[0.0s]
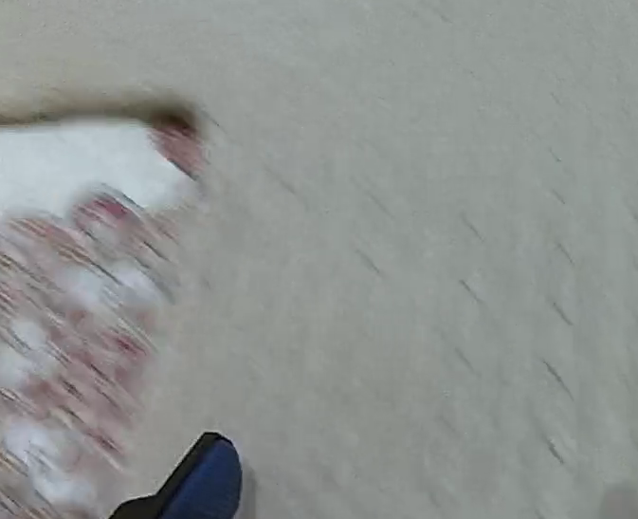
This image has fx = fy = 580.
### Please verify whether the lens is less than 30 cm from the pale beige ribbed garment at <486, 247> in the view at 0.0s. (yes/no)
yes

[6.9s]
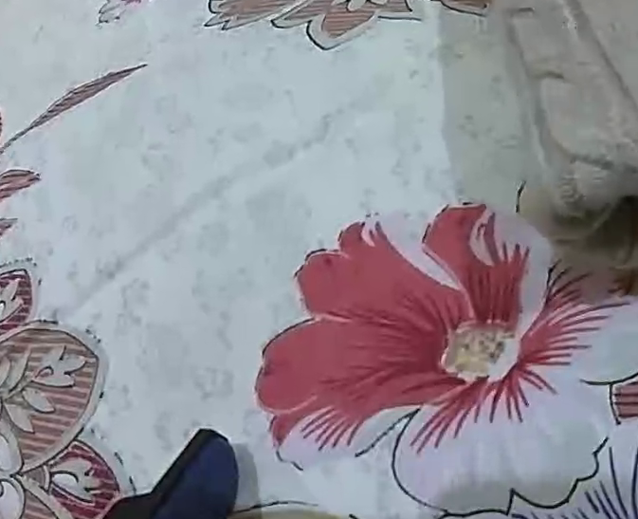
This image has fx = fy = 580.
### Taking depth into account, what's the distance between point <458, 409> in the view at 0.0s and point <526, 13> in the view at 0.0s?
18.5 cm

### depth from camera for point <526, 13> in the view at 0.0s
23.4 cm

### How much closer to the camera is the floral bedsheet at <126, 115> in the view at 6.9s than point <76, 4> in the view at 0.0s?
8.5 cm

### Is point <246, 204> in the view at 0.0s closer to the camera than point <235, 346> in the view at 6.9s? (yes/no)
no

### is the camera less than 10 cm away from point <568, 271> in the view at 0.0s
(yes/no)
no

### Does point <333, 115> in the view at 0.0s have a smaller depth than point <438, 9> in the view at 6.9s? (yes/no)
no

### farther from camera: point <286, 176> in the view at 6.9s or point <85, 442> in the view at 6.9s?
point <286, 176> in the view at 6.9s

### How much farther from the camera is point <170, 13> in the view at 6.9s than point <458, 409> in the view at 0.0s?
6.2 cm

